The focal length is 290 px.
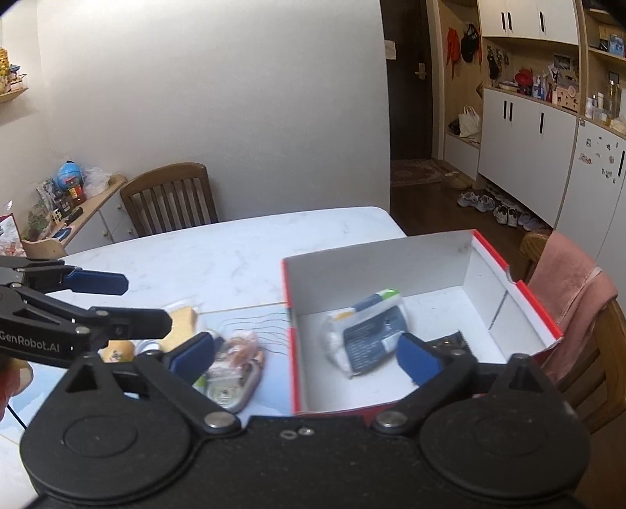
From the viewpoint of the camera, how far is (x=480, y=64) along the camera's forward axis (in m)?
1.63

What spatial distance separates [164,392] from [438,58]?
10.432ft

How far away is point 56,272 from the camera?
15.3cm

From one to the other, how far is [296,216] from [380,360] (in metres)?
0.41

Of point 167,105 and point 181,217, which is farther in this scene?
point 181,217

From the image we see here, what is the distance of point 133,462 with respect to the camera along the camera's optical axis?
0.04 meters

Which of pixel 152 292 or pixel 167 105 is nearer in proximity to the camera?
pixel 152 292

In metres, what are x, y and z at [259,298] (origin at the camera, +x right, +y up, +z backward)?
(-0.077, -0.048, -0.466)

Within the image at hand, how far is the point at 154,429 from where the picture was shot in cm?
4.7

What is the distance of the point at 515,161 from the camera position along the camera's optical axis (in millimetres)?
1652

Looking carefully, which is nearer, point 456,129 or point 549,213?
point 549,213

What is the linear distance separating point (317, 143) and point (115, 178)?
977 mm

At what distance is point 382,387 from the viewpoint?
315mm

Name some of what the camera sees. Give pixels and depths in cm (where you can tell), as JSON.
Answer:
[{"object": "pink towel", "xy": [567, 297]}, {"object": "yellow packet", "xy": [181, 322], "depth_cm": 40.7}, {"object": "table", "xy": [234, 250], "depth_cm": 58.3}, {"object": "box", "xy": [391, 269], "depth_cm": 39.0}, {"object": "chair", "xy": [171, 199], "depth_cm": 124.0}]

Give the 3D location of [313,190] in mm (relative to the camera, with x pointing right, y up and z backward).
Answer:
(28, 371, -1353)

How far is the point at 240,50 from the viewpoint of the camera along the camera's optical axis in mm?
924

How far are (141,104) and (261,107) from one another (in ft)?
1.79

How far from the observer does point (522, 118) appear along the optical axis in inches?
55.99
